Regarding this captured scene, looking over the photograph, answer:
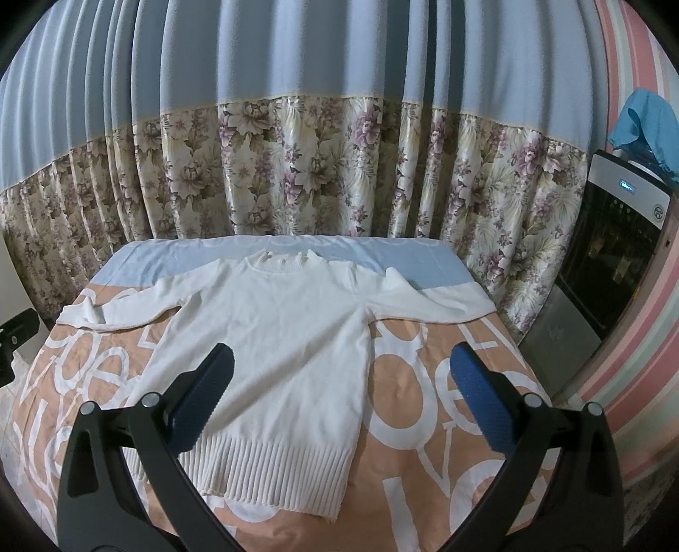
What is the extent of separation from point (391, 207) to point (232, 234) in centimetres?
60.2

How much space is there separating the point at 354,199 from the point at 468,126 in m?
0.436

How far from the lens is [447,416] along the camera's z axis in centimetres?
30.2

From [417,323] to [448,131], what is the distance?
61.6cm

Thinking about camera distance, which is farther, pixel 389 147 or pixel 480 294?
pixel 389 147

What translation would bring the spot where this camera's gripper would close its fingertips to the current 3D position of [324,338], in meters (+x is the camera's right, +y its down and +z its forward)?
(-0.026, 0.070, 0.280)

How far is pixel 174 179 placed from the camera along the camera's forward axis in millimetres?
713

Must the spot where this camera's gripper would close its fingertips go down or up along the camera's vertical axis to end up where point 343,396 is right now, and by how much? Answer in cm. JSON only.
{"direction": "down", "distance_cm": 13.3}

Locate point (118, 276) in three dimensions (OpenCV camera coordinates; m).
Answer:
(-0.597, 0.012, 0.521)

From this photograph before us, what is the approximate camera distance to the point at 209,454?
0.239 meters

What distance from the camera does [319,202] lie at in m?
0.872

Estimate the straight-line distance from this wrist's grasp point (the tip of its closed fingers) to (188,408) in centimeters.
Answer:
8.0

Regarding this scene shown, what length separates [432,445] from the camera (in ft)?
0.879

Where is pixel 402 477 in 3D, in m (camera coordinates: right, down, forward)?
(0.075, 0.244, 0.234)

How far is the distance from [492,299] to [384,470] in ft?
2.578

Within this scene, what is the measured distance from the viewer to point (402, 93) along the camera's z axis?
65.2cm

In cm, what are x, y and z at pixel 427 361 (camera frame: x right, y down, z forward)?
(14.2, 14.4, 38.9)

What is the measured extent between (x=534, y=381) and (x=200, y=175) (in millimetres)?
1098

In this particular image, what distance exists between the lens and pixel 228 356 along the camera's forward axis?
0.339ft

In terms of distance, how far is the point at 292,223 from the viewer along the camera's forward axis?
0.840 metres

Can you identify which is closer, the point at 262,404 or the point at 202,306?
the point at 262,404

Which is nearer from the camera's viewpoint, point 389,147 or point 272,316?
point 272,316

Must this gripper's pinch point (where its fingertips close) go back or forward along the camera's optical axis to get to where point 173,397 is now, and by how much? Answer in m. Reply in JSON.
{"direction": "back", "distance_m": 0.063}

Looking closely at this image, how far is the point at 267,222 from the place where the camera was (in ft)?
3.136

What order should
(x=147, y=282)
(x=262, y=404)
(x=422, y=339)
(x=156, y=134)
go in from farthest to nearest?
(x=156, y=134) → (x=147, y=282) → (x=422, y=339) → (x=262, y=404)

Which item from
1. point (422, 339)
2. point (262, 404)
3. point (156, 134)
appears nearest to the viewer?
point (262, 404)

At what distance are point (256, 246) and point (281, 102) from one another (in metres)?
0.447
